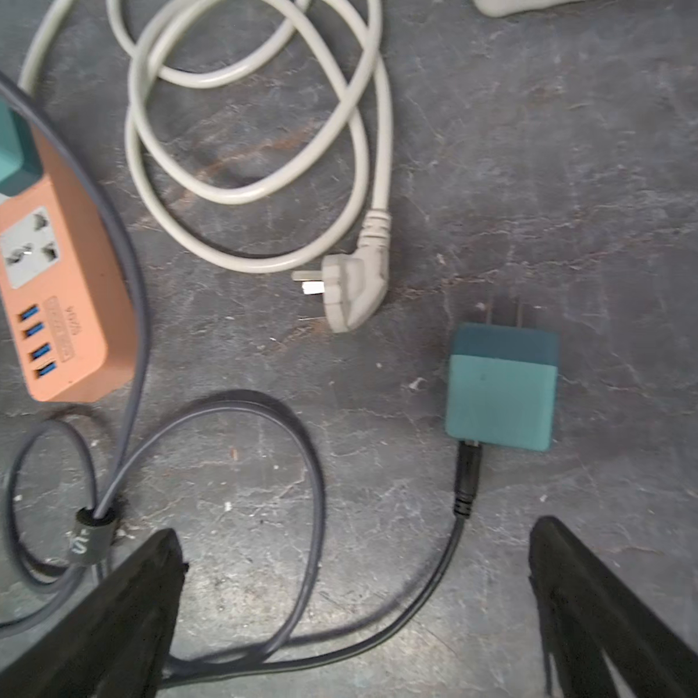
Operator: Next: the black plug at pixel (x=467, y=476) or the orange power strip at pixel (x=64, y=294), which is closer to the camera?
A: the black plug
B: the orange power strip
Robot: A
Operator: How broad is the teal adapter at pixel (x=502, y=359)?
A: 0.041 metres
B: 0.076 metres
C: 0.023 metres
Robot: A
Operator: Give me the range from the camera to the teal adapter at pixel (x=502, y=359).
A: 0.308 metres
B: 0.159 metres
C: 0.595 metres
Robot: B
